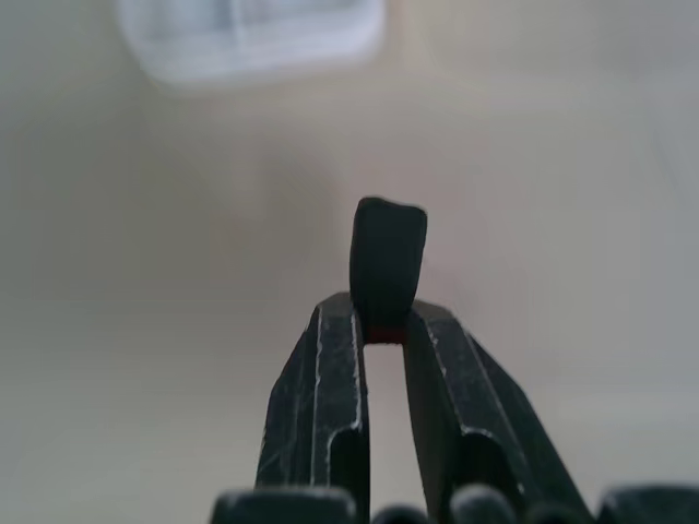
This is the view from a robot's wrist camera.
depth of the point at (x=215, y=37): 148 millimeters.
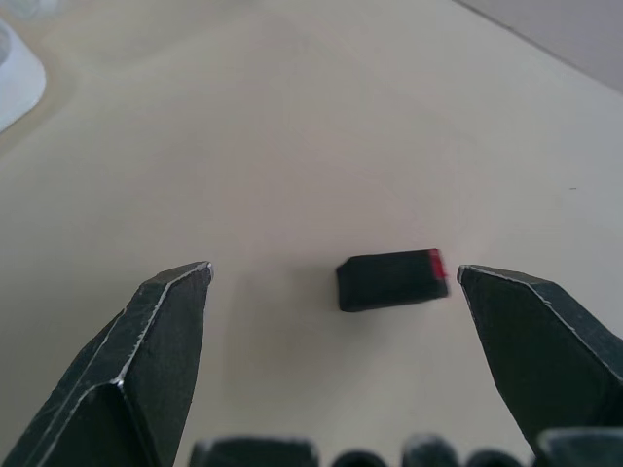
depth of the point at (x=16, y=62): 127 millimeters.
